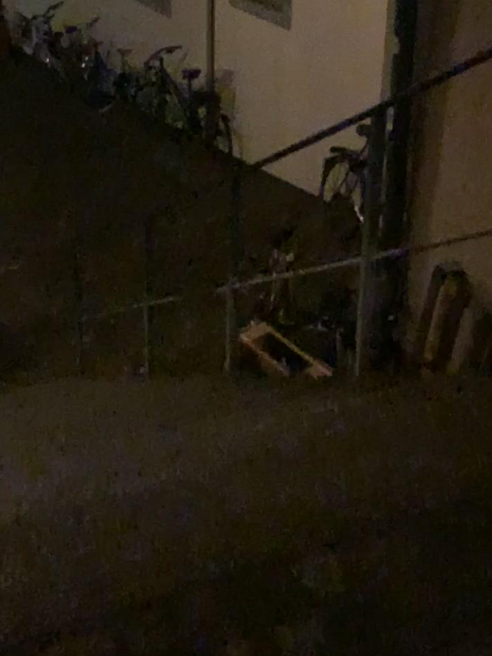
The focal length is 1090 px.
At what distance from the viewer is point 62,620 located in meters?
1.76

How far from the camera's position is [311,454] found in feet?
7.50

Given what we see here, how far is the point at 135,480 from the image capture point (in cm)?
217

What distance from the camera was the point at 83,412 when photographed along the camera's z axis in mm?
3720

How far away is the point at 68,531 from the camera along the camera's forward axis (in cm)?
194

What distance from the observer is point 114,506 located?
6.59 ft

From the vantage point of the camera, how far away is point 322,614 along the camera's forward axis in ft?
5.84
